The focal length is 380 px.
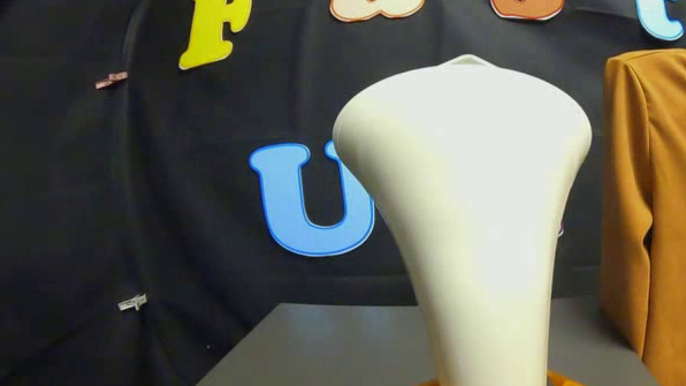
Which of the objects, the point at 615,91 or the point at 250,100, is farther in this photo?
the point at 250,100

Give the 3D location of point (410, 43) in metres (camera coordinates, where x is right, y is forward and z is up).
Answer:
(0.126, 0.806, 0.396)

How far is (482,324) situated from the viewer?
0.093 meters

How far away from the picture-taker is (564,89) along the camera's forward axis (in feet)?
2.436

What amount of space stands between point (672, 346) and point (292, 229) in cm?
79.9

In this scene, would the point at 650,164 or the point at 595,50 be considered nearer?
the point at 650,164

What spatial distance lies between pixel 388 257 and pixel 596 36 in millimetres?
818

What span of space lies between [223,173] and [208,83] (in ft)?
0.864

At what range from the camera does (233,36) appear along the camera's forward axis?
0.878 metres

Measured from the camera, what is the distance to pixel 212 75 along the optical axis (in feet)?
2.943

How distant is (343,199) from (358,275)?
8.24 inches

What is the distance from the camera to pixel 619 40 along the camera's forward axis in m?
0.693

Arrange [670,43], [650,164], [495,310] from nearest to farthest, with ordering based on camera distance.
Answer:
[495,310] < [650,164] < [670,43]

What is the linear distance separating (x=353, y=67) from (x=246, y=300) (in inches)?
27.64

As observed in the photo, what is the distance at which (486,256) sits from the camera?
95 millimetres

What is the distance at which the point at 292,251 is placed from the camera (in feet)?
2.983

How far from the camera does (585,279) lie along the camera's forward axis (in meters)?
0.746

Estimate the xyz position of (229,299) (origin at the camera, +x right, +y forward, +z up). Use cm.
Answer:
(-33.0, 96.1, -30.6)

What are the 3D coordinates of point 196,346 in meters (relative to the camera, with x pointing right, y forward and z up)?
(-0.503, 1.014, -0.494)

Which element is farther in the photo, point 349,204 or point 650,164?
point 349,204

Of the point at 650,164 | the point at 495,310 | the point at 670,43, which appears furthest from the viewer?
the point at 670,43

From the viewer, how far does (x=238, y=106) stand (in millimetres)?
891

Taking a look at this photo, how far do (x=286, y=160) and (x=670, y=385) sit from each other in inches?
33.89
